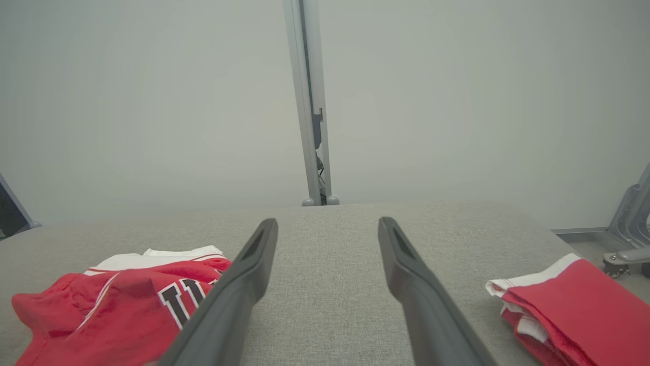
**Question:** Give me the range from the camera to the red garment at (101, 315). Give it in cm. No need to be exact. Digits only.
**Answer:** 19

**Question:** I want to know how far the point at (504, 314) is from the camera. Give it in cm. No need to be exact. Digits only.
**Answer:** 23

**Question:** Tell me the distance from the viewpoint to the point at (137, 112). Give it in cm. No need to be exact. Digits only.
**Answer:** 66

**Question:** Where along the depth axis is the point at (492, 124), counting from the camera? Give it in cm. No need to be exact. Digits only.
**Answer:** 66

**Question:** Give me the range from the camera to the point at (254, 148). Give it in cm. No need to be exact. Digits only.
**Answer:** 71

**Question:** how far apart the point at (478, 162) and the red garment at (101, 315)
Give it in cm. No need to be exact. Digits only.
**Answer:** 83

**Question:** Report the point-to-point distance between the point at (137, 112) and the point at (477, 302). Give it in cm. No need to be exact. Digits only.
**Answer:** 84

